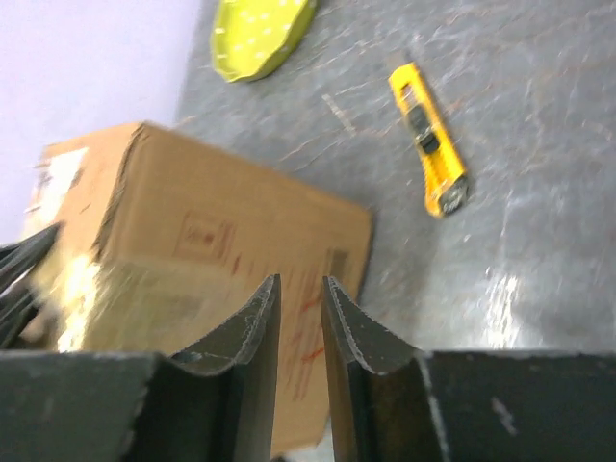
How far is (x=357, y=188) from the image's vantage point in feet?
1.05

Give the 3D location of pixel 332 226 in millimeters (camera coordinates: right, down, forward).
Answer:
(19, -4, 269)

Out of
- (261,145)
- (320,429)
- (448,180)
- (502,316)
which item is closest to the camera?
(502,316)

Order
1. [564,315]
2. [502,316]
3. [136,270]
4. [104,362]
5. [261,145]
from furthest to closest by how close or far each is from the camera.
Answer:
1. [261,145]
2. [502,316]
3. [564,315]
4. [136,270]
5. [104,362]

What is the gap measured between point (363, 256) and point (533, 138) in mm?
139

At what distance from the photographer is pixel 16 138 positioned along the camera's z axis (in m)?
0.55

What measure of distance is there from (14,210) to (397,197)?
1.882 ft

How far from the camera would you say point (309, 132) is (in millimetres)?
378

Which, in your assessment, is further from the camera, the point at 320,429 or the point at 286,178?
the point at 320,429

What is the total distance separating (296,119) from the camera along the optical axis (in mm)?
395

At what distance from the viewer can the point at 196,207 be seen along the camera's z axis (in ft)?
0.65

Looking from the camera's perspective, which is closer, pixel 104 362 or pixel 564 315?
pixel 104 362

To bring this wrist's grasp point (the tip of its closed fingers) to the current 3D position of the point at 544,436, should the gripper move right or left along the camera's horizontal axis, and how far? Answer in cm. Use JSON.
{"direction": "right", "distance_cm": 2.1}

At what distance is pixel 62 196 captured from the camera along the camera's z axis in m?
0.22

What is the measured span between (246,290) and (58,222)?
112mm

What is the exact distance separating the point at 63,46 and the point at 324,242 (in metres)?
0.57

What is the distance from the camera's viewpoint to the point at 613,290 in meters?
0.19

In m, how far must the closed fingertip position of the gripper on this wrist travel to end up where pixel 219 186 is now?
0.09

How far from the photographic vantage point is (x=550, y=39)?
23.0 centimetres

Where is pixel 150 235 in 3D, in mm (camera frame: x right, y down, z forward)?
(-76, 2, 184)

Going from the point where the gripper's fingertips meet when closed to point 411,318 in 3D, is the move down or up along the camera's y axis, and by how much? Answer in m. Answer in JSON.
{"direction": "down", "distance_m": 0.040}

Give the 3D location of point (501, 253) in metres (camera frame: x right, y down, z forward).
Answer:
(0.121, 0.013, 0.231)

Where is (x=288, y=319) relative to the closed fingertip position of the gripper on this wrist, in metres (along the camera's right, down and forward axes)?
(-0.010, 0.037, 0.100)

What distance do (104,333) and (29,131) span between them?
0.53 metres

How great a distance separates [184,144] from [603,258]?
0.23 meters

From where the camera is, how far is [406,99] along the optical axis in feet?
0.96

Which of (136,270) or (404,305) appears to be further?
(404,305)
